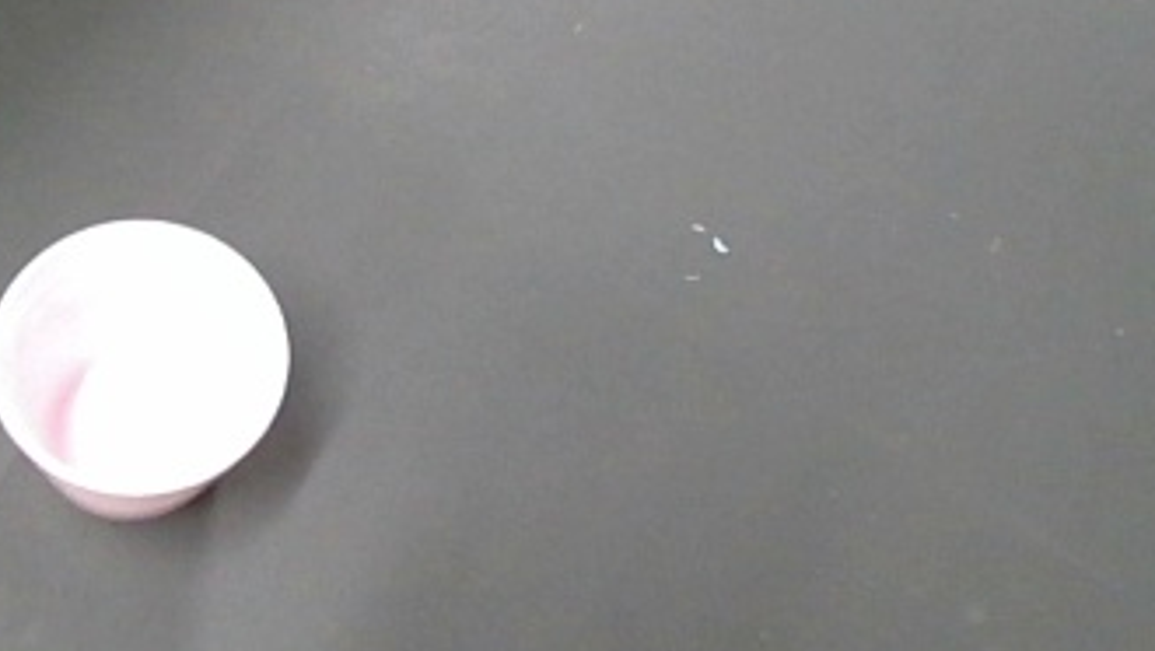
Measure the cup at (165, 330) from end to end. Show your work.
Actual span: about 8.0 cm
Edge pixels: (35, 461), (241, 255)
Span in the image = sqrt((241 - 35)^2 + (461 - 255)^2) = 291 px
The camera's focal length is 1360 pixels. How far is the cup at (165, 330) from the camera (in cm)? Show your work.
Depth = focal length * actual span / span in the image = 1360 * 8.0 / 291 = 37.4 cm
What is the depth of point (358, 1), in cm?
51.5
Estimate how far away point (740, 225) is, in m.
0.531
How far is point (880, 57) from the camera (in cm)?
58.7
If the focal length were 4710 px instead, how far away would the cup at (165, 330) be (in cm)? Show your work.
Depth = focal length * actual span / span in the image = 4710 * 8.0 / 291 = 129.5 cm
